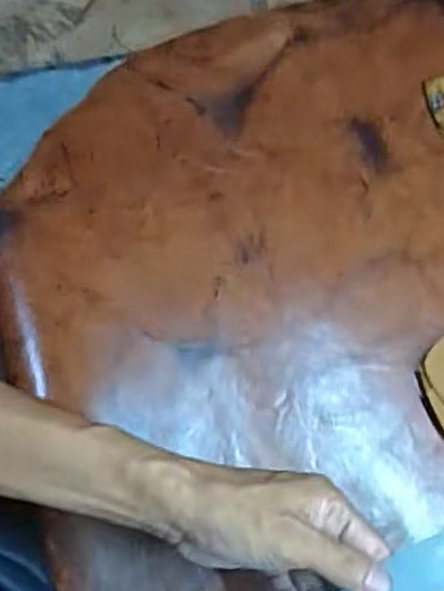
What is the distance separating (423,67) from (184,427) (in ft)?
1.161

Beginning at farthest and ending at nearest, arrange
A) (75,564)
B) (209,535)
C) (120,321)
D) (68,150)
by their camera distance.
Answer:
(68,150), (120,321), (75,564), (209,535)

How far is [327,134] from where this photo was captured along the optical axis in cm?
55.5

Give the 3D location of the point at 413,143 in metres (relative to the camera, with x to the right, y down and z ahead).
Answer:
(0.155, -0.121, 0.556)

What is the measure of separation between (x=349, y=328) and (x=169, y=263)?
5.70 inches

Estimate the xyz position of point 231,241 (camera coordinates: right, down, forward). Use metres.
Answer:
(0.008, -0.040, 0.527)

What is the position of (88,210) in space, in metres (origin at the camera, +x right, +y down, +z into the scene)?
(-0.102, -0.063, 0.530)

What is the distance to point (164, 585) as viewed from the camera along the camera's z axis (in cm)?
43.7

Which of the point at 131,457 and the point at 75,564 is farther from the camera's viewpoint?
the point at 75,564

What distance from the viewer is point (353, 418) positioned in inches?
19.02

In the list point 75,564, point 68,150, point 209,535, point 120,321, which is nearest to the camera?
point 209,535

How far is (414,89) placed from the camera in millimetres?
566

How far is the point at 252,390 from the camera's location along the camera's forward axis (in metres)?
0.488

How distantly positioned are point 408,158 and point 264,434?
0.253m

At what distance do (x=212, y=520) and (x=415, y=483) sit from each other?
0.192 metres

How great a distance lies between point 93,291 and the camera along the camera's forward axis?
504 millimetres

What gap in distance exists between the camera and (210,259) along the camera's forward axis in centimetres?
52.1

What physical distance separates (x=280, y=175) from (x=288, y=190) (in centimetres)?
1.4

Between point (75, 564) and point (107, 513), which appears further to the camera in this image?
point (75, 564)

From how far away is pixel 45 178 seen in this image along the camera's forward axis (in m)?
0.536

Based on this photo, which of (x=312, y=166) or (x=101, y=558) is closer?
(x=101, y=558)

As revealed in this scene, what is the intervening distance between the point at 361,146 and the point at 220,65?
132mm

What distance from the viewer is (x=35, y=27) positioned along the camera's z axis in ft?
1.946
